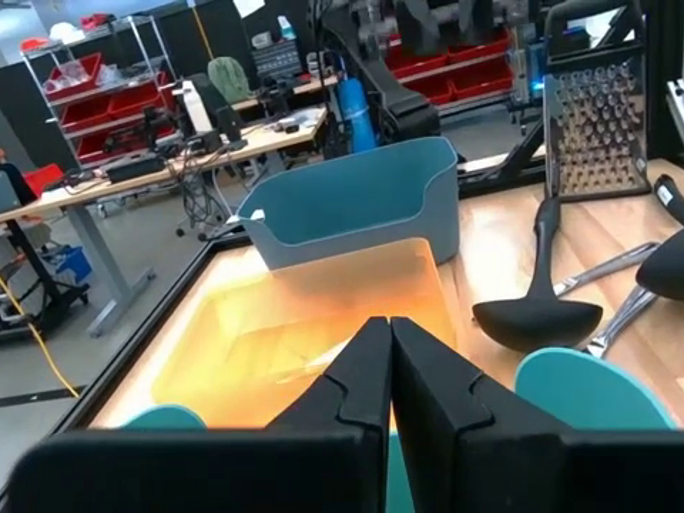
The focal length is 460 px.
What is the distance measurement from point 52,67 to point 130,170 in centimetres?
322.3

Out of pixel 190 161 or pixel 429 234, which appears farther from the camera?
pixel 190 161

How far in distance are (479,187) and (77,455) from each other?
76.9cm

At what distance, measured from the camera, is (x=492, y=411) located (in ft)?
0.202

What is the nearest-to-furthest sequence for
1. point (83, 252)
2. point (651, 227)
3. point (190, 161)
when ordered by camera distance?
point (651, 227) → point (190, 161) → point (83, 252)

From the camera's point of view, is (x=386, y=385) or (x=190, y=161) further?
(x=190, y=161)

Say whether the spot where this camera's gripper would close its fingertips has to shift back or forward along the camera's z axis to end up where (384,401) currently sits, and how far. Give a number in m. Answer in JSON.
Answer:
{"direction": "back", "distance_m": 0.041}

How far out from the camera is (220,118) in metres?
2.773

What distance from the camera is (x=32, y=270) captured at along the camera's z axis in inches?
120.25

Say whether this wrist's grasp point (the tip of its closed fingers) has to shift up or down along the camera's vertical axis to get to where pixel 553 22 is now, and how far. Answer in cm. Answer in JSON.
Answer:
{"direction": "up", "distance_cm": 31.9}

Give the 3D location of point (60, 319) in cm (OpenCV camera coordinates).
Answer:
(-190.7, 43.0, 312.8)

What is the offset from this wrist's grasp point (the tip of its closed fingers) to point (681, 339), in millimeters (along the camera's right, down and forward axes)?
(264, 48, 257)

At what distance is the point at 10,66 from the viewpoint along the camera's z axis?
4.610 m

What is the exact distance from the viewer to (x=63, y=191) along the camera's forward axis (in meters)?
2.558

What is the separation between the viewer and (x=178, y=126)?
10.349 ft

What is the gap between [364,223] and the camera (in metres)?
0.709

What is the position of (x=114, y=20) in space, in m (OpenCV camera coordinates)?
(-2.195, -2.279, 4.470)

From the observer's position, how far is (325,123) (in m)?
2.451

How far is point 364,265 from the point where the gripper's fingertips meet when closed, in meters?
0.404

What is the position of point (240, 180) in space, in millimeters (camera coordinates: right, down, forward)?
(-780, -585, 3559)

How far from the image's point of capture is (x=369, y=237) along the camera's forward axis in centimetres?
54.3

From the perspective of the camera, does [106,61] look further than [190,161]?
Yes

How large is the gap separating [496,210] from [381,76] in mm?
276

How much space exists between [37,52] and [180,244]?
8.419 ft

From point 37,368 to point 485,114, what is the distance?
13.148 feet

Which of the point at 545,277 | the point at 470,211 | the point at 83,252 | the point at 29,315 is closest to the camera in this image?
the point at 545,277

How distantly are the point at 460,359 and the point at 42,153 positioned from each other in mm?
5902
